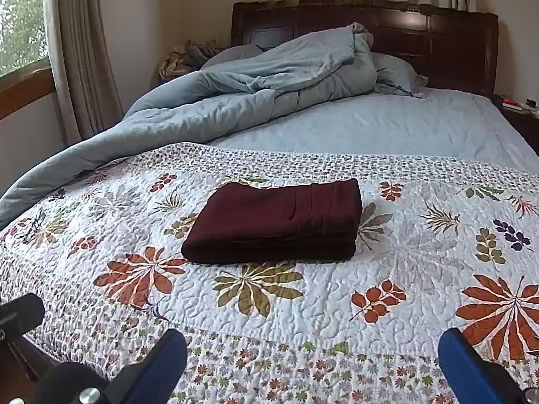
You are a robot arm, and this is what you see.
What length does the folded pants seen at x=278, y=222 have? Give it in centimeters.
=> 30.0
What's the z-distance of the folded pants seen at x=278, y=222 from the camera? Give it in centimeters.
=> 50.8
